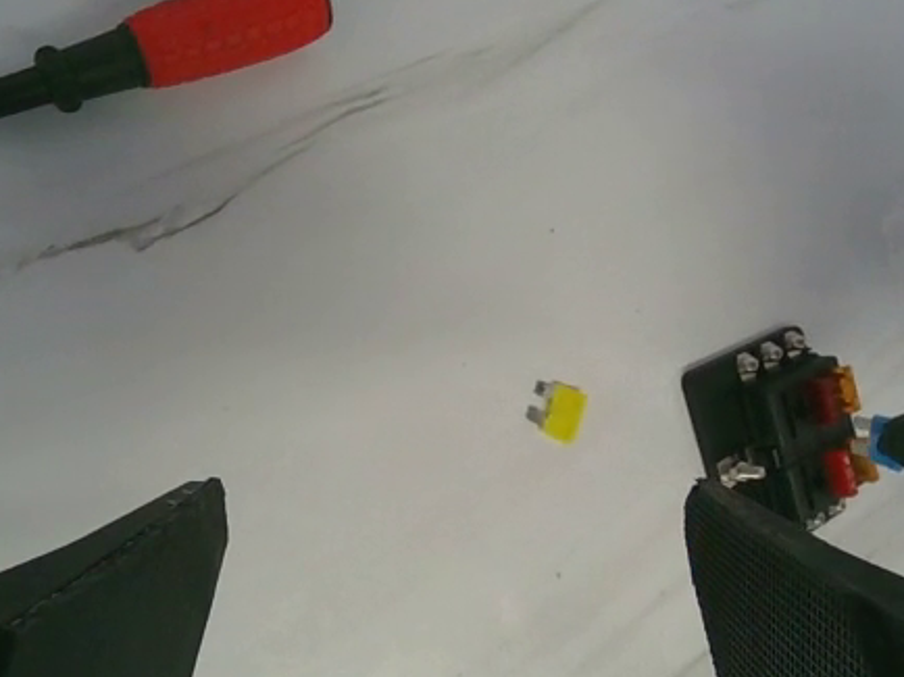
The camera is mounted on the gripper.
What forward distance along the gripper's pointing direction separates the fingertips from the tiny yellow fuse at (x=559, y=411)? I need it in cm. About 9.6 centimetres.
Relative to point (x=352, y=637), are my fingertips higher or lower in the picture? Higher.
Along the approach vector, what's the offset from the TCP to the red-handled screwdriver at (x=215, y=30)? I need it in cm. About 13.1 centimetres.
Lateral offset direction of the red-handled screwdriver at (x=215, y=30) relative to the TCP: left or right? Left.
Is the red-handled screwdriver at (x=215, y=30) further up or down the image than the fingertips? Up.
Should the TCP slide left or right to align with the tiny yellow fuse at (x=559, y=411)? Right.
